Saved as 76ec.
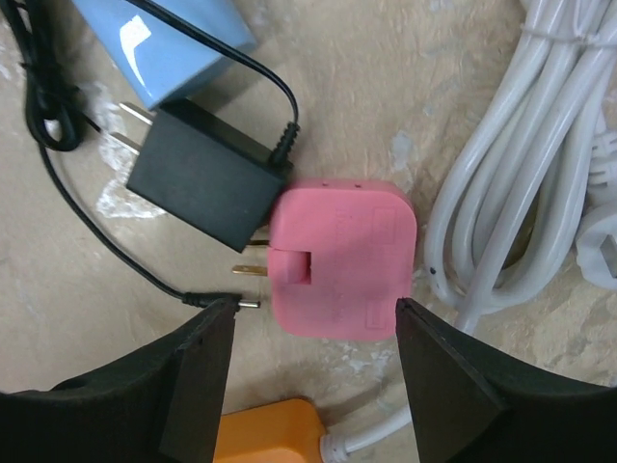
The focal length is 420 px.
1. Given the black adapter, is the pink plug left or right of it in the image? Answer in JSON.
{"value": "right"}
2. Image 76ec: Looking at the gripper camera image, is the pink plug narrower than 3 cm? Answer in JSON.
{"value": false}
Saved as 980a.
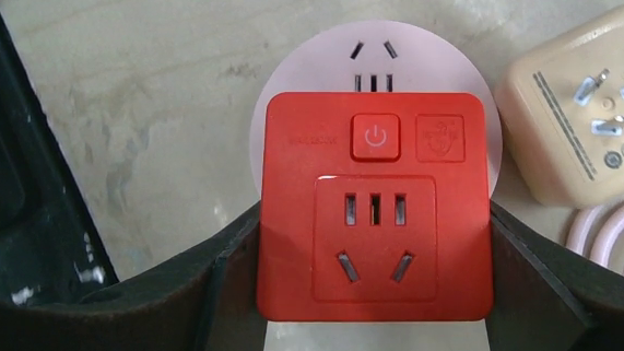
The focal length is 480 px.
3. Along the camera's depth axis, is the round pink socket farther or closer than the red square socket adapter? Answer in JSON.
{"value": "farther"}
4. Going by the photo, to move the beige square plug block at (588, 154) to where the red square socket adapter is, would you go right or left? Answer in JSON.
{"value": "left"}
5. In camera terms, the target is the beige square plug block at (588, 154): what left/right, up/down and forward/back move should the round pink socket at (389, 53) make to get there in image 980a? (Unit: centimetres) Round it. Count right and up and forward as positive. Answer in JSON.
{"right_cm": 6, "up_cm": -4, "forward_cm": -4}
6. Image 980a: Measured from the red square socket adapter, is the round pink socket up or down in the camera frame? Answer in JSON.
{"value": "up"}
